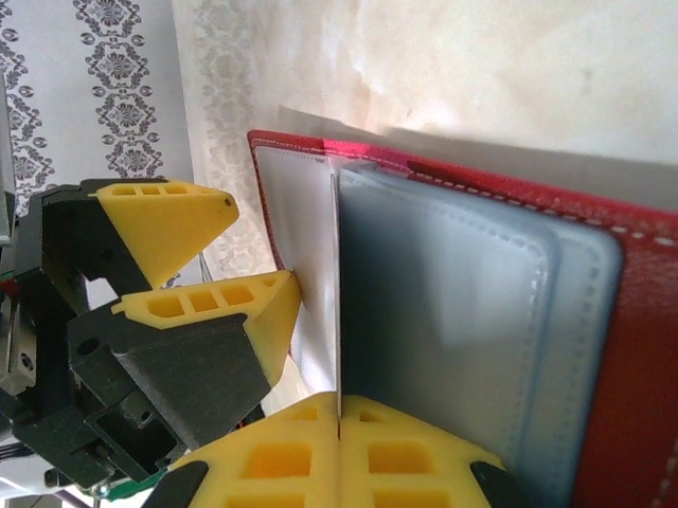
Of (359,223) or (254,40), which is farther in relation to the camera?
(254,40)

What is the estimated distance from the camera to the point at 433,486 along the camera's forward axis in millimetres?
58

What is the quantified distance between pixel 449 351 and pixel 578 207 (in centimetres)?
3.7

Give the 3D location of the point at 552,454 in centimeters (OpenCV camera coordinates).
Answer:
(3.2, 2.9, 6.1)

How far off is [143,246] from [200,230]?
28 millimetres

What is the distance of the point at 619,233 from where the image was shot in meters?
0.05

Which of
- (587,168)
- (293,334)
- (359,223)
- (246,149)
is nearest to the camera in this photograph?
(587,168)

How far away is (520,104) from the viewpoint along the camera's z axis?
0.202 ft

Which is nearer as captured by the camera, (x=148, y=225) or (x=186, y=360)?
(x=186, y=360)

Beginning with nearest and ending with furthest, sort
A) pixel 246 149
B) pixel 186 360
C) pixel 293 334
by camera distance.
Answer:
pixel 186 360, pixel 293 334, pixel 246 149

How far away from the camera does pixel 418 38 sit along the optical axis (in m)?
0.08

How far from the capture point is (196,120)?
429 millimetres

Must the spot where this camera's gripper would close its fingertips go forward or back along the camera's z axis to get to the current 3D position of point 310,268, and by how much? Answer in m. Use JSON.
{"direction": "forward", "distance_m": 0.053}

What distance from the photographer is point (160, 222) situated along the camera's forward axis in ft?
0.66

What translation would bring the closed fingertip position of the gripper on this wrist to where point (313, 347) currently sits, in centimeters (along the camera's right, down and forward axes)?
(-1.1, -0.1, 6.7)

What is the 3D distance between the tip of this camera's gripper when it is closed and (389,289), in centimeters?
3.0

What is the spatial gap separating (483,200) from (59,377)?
14.2cm

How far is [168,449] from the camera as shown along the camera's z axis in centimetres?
14.7

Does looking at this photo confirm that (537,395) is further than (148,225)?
No

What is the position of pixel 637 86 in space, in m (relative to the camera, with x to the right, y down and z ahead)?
(0.034, -0.020, 0.047)

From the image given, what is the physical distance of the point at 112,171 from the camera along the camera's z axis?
558 mm

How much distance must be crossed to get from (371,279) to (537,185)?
4.9cm

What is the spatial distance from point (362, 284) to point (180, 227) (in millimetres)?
135

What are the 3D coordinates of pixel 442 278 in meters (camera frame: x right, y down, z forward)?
(0.019, 0.004, 0.077)

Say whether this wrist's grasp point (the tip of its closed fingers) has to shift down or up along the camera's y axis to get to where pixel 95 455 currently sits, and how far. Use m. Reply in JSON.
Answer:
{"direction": "down", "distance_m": 0.032}

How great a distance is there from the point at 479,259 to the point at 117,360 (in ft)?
0.33

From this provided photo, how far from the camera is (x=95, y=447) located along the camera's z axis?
0.14m
